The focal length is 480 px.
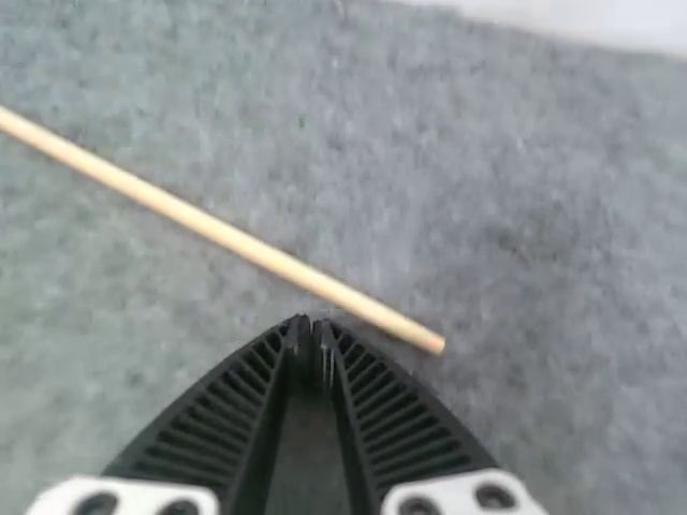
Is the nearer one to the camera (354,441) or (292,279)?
(354,441)

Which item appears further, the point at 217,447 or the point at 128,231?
the point at 128,231

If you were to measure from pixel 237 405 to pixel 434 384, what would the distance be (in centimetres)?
6.1

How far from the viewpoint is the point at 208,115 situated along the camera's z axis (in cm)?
15.4

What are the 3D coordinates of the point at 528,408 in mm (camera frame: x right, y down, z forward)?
(48, 41, 134)

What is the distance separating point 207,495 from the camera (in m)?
0.07

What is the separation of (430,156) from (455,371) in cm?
6.8

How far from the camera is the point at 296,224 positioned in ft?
0.48

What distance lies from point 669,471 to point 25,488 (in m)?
0.17

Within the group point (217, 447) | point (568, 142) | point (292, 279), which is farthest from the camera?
point (568, 142)

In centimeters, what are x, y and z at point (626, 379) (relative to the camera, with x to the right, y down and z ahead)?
(7.7, 3.4, 13.8)

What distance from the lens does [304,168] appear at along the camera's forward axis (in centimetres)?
15.1

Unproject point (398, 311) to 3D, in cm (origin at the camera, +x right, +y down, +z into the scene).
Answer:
(1.3, 1.6, 14.0)

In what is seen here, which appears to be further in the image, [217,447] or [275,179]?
[275,179]

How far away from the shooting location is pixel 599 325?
0.14 metres

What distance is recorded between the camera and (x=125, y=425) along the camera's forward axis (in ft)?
0.42

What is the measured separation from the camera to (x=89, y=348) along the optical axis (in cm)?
13.3

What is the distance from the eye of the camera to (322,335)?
119 millimetres

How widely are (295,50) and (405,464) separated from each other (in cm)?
13.8

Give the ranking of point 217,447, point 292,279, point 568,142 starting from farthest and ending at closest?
point 568,142 → point 292,279 → point 217,447

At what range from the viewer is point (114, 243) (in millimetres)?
140

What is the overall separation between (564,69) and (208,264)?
0.14 meters

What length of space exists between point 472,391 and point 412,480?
6.1cm
